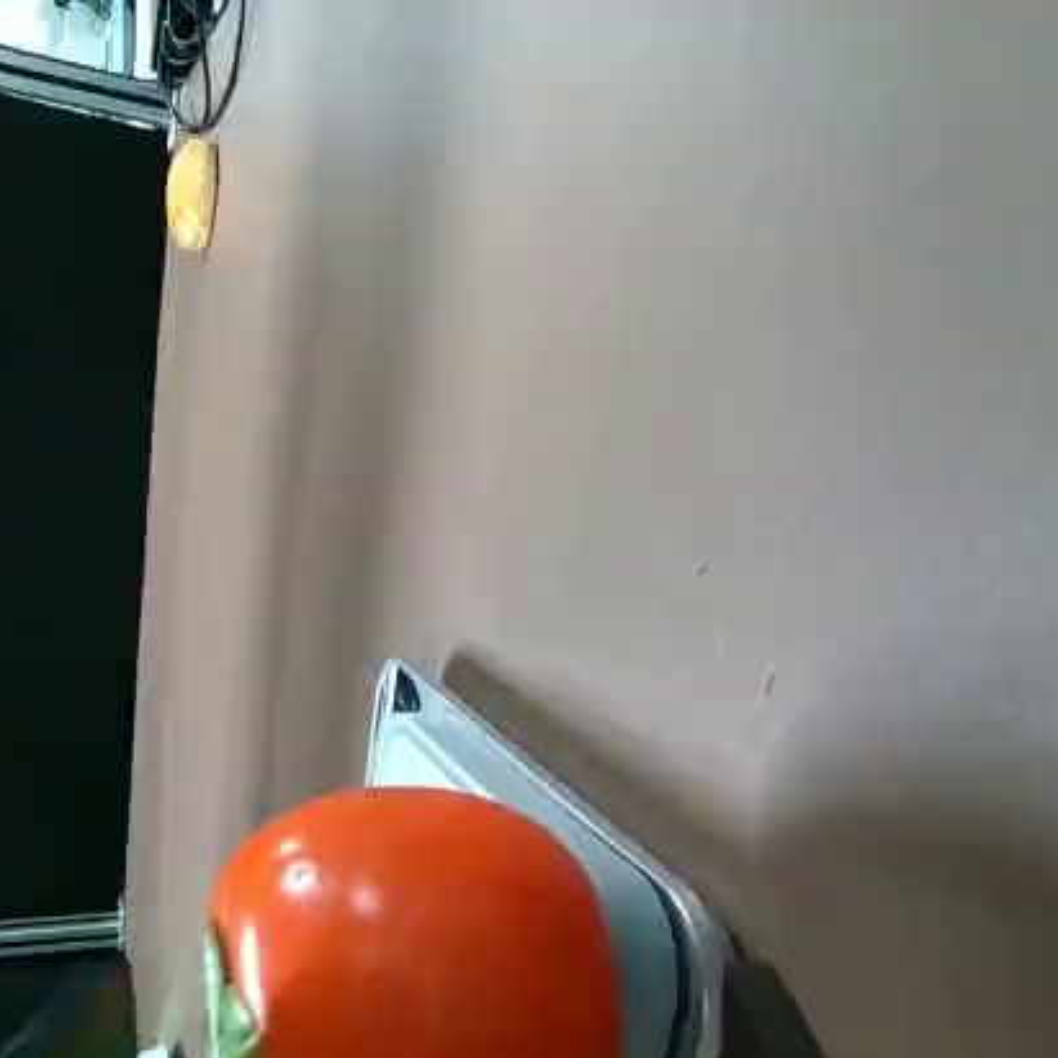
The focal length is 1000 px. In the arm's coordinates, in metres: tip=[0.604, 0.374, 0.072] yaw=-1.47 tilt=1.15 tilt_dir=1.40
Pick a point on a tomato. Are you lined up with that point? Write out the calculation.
Tomato: at (410, 1020)
Spot straight below the gripper: (435, 971)
Offset right in the image ~ 0.012 m, after correcting for the viewing angle (in raw pixels, the point is left of the landing spot)
Offset up in the image ~ -0.004 m
Image right, in the arm's axes = (cos(yaw), sin(yaw)) = (cos(-1.47), sin(-1.47)) = (0.101, -0.995)
Image up, in the arm's axes = (-sin(yaw), cos(yaw)) = (0.995, 0.101)
Move = offset right * image right + offset up * image up = 0.012 * (0.101, -0.995) + (-0.004) * (0.995, 0.101) = (-0.003, -0.012) m
Goal = tip + move = (0.604, 0.374) + (-0.003, -0.012) = (0.601, 0.362) m
Distance to move = sqrt((-0.003)**2 + (-0.012)**2) = 0.012 m
Lined up (within 0.02 m)? 0.012 < 0.02, so yes
